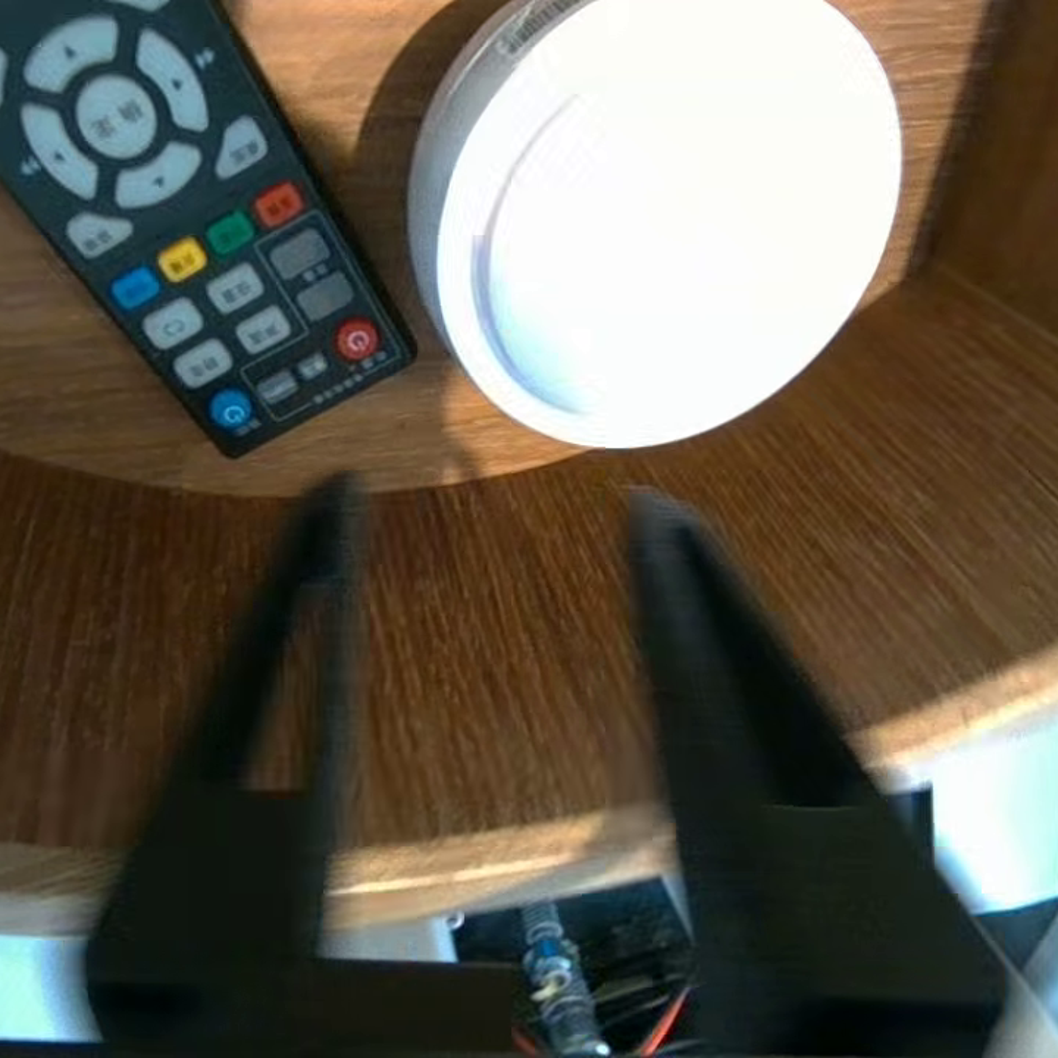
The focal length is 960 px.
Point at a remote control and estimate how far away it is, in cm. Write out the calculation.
Position in the image: (106, 97)
Edge pixels: (55, 245), (261, 78)
Size in the image = sqrt((261 - 55)**2 + (245 - 78)**2) = 265 px
Physical size ~ 4.8 cm
Distance = focal length * physical size / size in the image = 960 * 4.8 / 265 = 17.4 cm
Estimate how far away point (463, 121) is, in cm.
14.5
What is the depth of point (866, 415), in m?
0.214
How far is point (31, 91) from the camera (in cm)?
15.9
